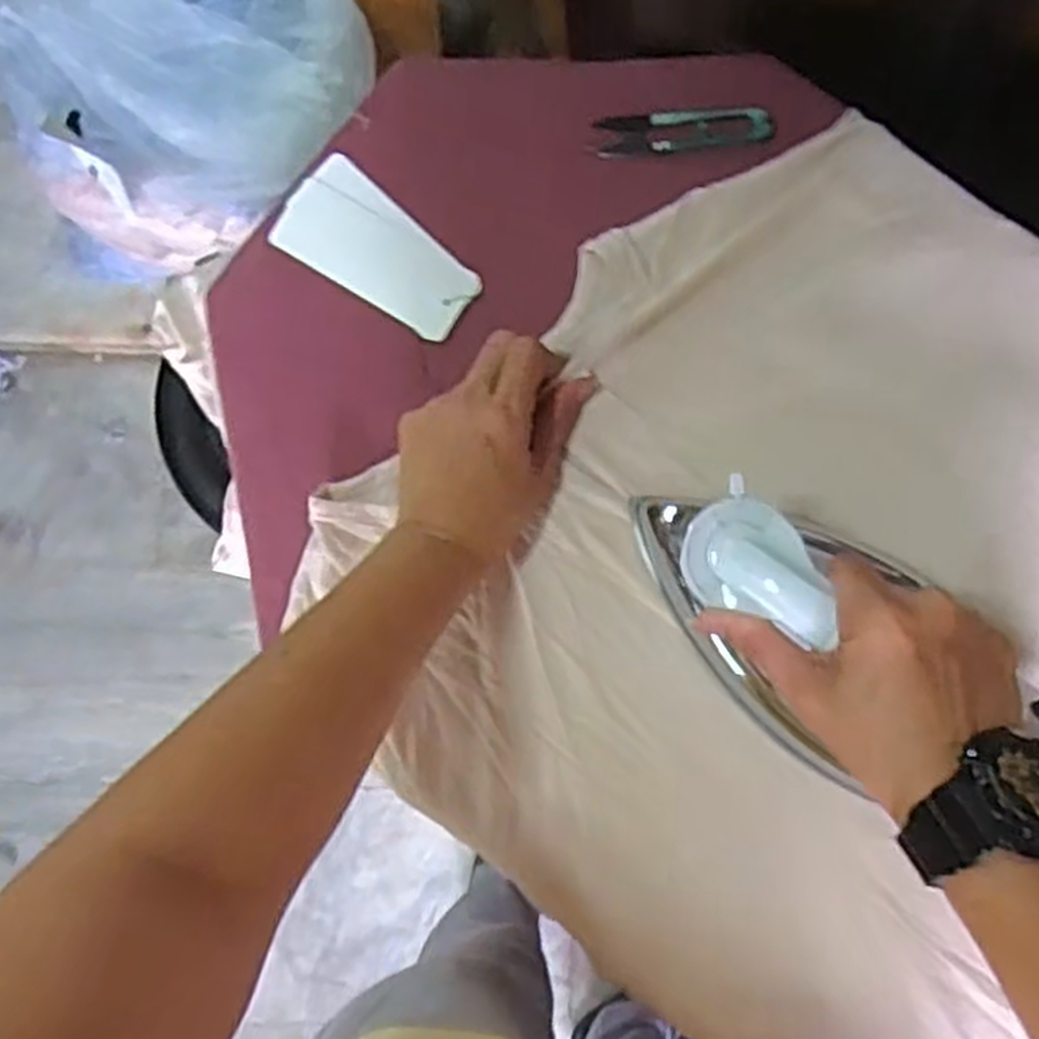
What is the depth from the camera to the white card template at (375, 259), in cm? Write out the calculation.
Opposite edges: (294, 191), (462, 314)
Actual size across the line of sight ≈ 12.1 cm
Apparent size = √((462 − 294)² + (314 − 191)²) = 208 px
Focal length ≈ 970 px
Distance = focal length × actual size ÷ apparent size = 970 × 12.1 ÷ 208 = 56.4 cm
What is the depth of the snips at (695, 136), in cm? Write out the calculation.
Opposite edges: (596, 143), (775, 124)
Actual size across the line of sight ≈ 10.4 cm
Apparent size = √((775 − 596)² + (143 − 124)²) = 180 px
Distance = focal length × actual size ÷ apparent size = 970 × 10.4 ÷ 180 = 56.0 cm
